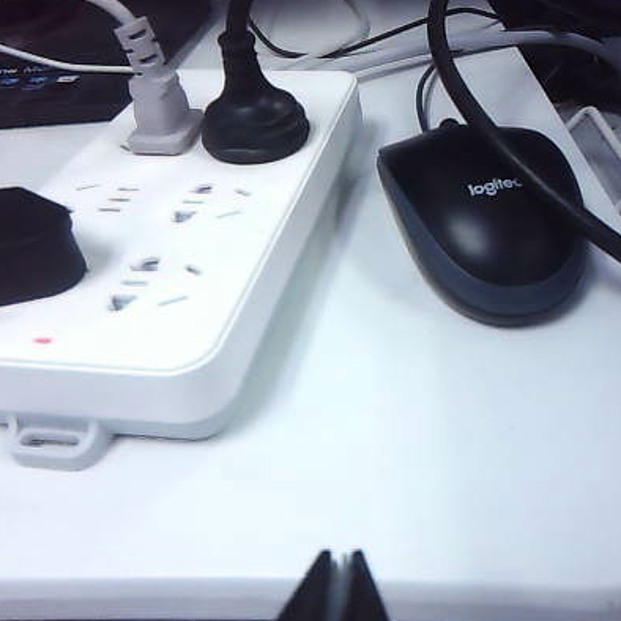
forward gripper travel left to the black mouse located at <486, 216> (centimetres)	13.0
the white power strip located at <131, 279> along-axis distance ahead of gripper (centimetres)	10.2
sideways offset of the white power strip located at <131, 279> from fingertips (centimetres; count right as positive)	-6.8
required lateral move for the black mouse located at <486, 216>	right
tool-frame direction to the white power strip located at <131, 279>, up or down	down
